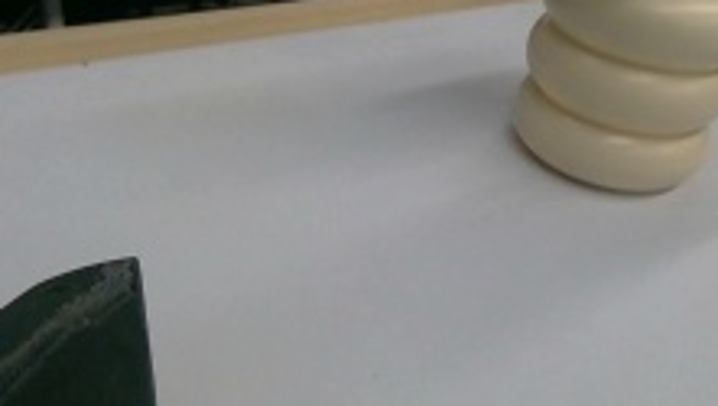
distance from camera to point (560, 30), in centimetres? 32.5 cm
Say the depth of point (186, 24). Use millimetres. 497 mm
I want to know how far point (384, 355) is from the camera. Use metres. 0.241 m
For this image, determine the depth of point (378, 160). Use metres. 0.343 m
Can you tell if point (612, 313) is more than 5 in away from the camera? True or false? true
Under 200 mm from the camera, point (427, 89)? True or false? false
